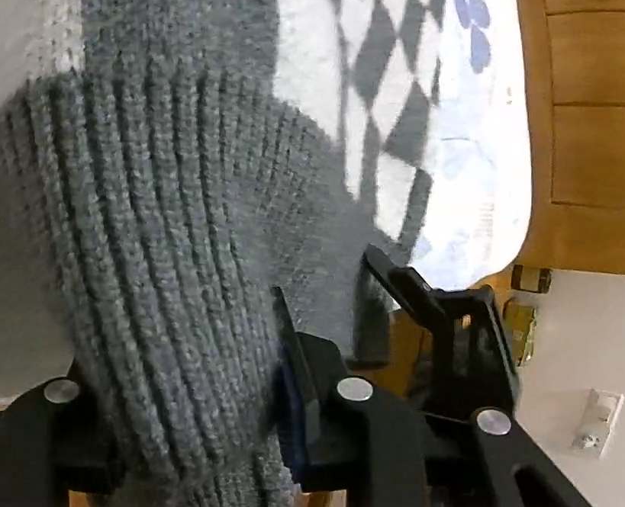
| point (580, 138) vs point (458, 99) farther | Point (580, 138). |
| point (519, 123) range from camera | 768 millimetres. |
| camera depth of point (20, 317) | 186 millimetres. |
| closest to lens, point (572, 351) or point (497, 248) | Point (497, 248). |
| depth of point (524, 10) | 763 millimetres. |
